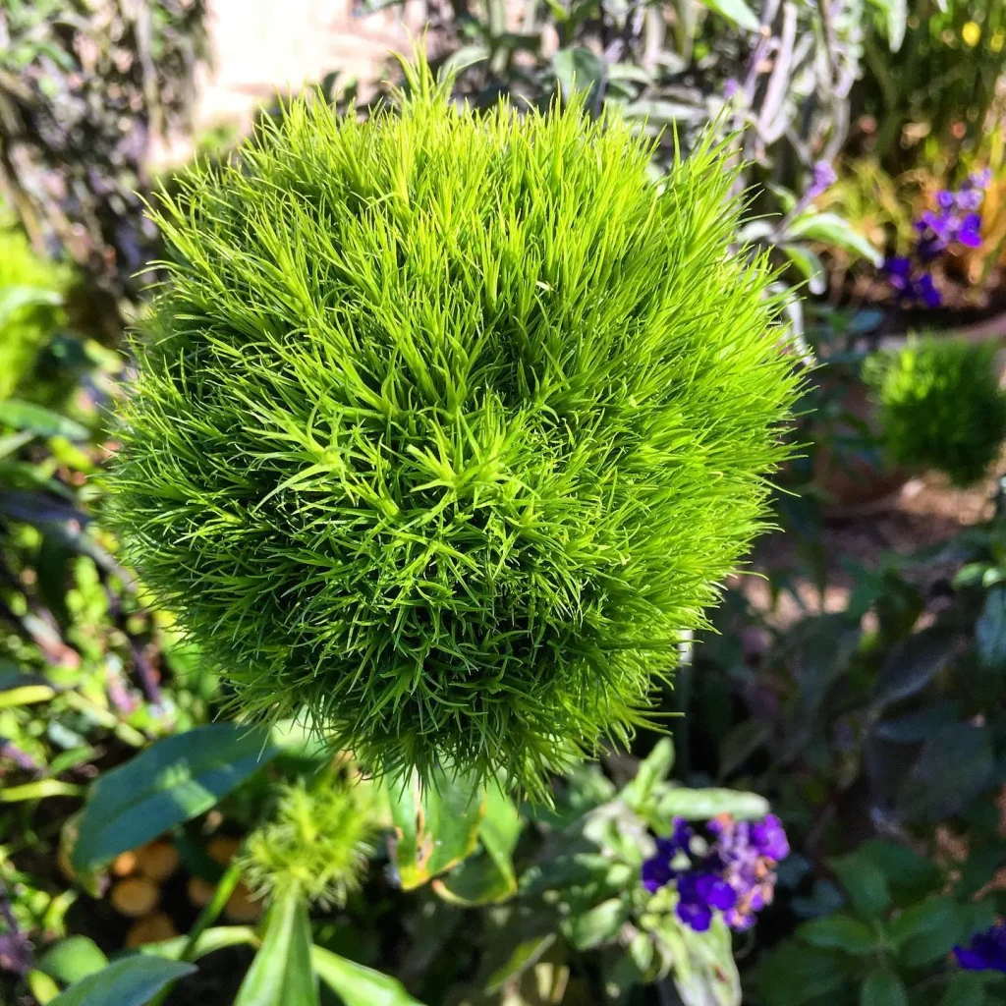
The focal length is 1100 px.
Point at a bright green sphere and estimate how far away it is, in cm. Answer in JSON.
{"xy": [453, 427], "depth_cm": 11.7}
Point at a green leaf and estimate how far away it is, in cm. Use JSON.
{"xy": [166, 788], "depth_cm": 17.7}
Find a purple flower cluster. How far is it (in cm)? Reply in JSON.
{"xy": [718, 868], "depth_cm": 18.4}
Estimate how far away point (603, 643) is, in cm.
12.5
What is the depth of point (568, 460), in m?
0.12
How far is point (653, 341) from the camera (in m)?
0.12
